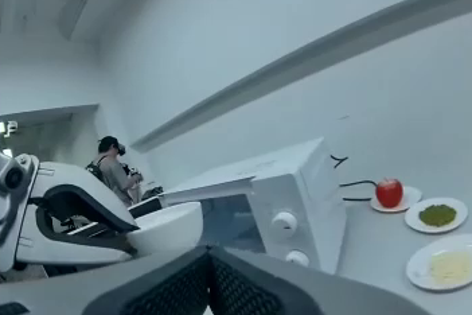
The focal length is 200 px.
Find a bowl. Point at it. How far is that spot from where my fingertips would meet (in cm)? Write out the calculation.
Where the fingertips would meet: at (201, 245), depth ≈ 10.7 cm
Bowl: at (168, 228), depth ≈ 17.1 cm
Ahead = object depth - fingertip depth = 17.1 - 10.7 = 6.4 cm
Right of the fingertips ≈ -3.3 cm
Down from the fingertips ≈ 1.6 cm
Straight-line distance = √(ahead² + right² + down²) = √(6.4² + (-3.3)² + 1.6²) = 7.4 cm
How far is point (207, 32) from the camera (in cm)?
148.8
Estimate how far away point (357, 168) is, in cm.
119.7
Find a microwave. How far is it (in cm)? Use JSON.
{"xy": [297, 193], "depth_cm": 29.3}
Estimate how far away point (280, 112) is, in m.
1.440
